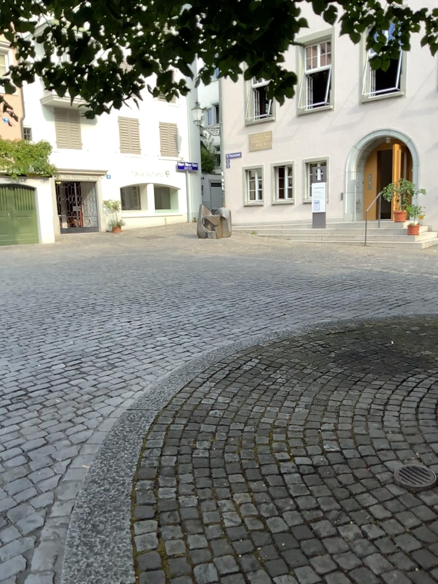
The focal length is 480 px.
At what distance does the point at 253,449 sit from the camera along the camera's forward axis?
2.77 metres

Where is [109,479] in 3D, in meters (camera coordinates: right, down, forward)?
(-0.56, 0.96, 2.45)

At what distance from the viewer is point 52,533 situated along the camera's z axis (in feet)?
7.22

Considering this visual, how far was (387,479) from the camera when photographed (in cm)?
244

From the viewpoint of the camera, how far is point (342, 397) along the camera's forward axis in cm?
347

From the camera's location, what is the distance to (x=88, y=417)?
11.2ft

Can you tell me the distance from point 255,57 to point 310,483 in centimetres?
307

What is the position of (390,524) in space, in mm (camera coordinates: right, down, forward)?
(743, 1024, 2109)

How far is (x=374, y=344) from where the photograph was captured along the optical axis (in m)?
4.71

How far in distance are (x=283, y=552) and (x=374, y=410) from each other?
1.49 m

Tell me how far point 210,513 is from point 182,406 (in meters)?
1.19

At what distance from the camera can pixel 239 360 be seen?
4.32m

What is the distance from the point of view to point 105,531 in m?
2.07

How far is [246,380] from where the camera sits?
3822 millimetres

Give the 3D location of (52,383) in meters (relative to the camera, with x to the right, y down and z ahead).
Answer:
(-1.43, 0.79, 4.11)

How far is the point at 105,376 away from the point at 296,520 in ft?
8.14

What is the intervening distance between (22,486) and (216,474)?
106 centimetres
